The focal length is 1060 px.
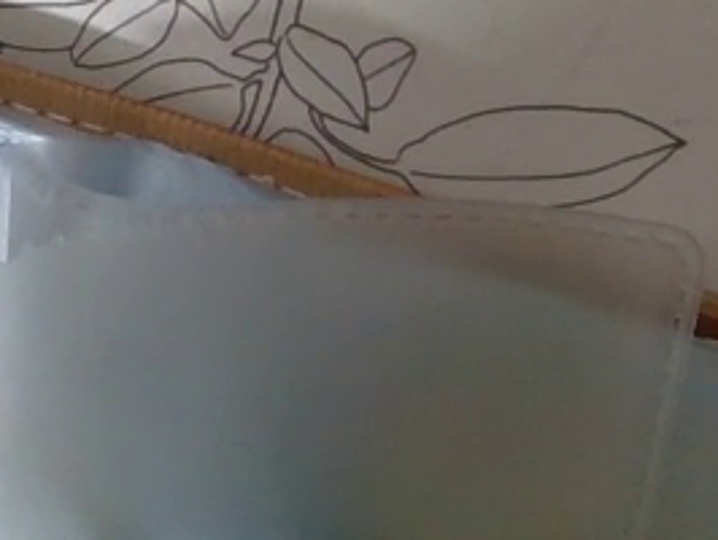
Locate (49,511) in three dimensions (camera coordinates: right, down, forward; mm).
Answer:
(-28, 22, 94)

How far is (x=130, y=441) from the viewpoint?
0.089 meters

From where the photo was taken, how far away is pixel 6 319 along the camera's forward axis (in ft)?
0.287

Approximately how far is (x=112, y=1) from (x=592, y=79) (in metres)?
0.039

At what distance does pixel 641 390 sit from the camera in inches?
3.20

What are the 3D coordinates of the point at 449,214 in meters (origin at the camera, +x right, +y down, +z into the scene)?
(0.007, -0.004, 0.082)

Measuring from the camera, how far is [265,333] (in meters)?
0.083

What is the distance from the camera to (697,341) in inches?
3.15

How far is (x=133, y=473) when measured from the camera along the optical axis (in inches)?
3.56

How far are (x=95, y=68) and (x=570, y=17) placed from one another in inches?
1.54

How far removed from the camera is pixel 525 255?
0.264 feet

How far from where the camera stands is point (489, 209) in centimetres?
8.2

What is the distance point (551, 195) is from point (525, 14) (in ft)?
0.045

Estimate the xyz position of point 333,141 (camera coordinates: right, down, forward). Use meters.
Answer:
(-0.002, -0.010, 0.085)

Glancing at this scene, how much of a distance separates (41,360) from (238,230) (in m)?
0.022

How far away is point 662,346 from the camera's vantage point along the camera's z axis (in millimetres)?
80

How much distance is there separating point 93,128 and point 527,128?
0.036 metres
